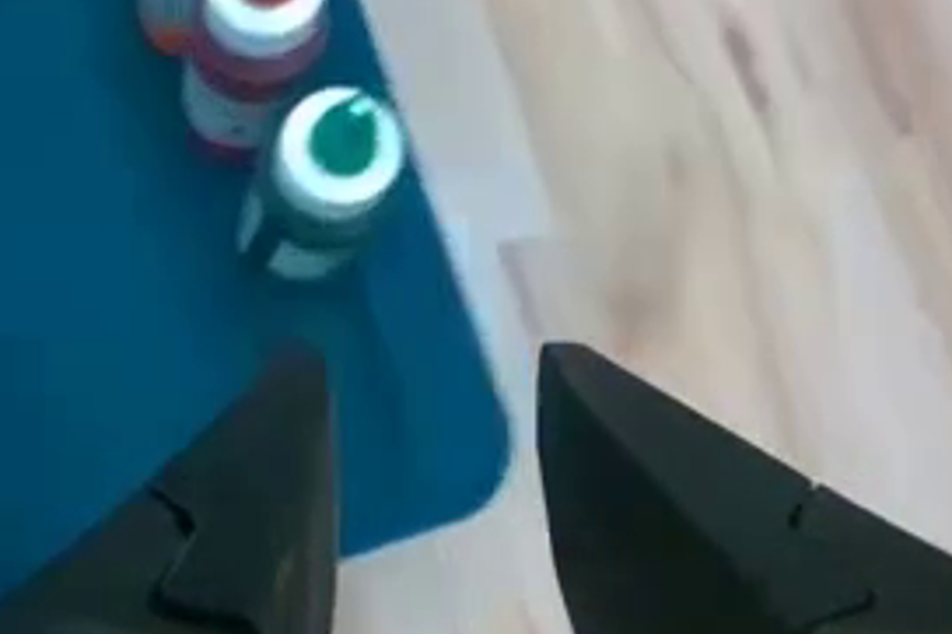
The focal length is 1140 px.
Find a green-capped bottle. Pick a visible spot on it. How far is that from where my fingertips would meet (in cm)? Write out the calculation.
Where the fingertips would meet: pixel (439, 383), depth ≈ 10.9 cm
Green-capped bottle: pixel (330, 169), depth ≈ 25.2 cm
Forward = object depth - fingertip depth = 25.2 - 10.9 = 14.3 cm
Right of the fingertips ≈ -1.0 cm
Down from the fingertips ≈ -2.3 cm
Straight-line distance = √(forward² + right² + down²) = √(14.3² + (-1.0)² + (-2.3)²) = 14.5 cm
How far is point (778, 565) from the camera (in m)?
0.06
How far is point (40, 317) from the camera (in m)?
0.34
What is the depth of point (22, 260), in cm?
33.9
